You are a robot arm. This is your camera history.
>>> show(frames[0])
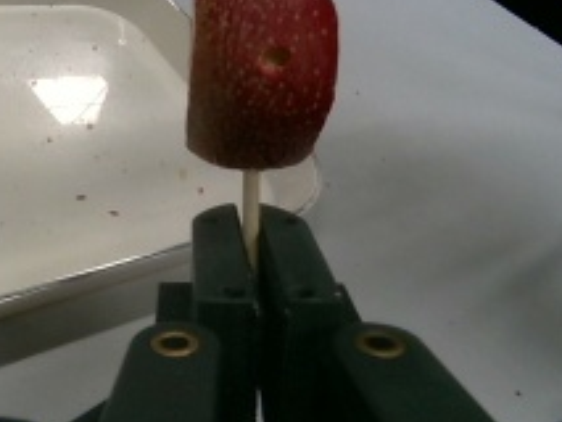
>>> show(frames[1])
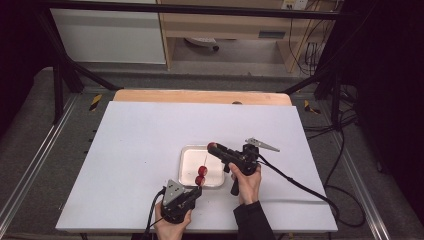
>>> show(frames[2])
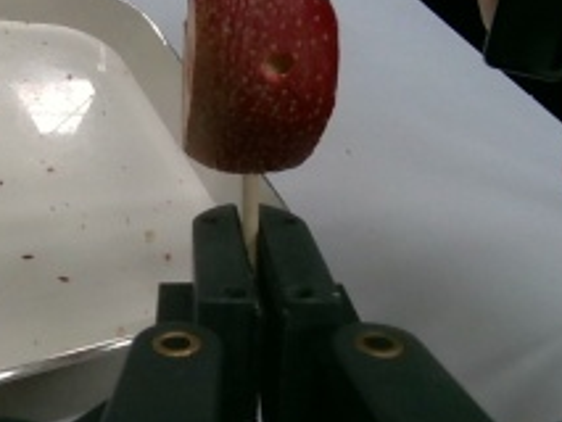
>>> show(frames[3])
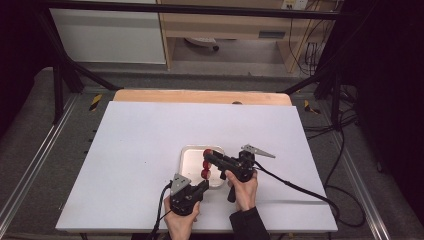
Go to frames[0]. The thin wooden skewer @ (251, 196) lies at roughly 0.090 metres from the camera.
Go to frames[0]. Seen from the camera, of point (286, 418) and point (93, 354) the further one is point (93, 354).
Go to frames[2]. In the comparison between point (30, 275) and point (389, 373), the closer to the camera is point (389, 373).
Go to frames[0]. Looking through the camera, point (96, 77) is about 0.200 metres away.
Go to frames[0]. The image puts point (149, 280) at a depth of 0.151 metres.
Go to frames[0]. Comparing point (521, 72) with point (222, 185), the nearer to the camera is point (222, 185).
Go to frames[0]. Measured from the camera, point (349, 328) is 0.074 metres away.
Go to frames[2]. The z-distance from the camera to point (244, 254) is 0.087 metres.
